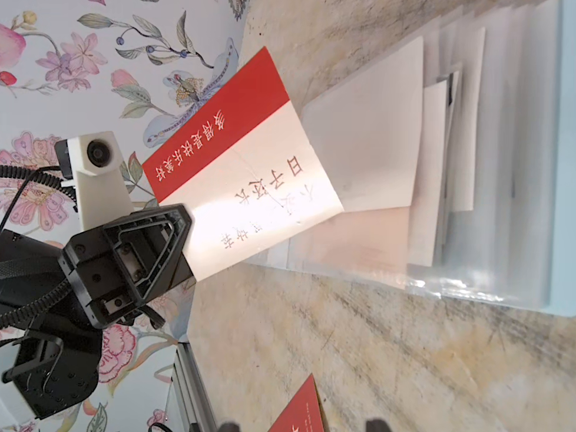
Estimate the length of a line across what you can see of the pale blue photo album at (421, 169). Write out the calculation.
Physical size ≈ 14.3 cm
Edges: (415, 292), (429, 22)
Size in the image = √((429 - 415)² + (292 - 22)²) = 270 px
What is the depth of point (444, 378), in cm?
22.4
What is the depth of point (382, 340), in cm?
27.6
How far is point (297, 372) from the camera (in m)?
0.373
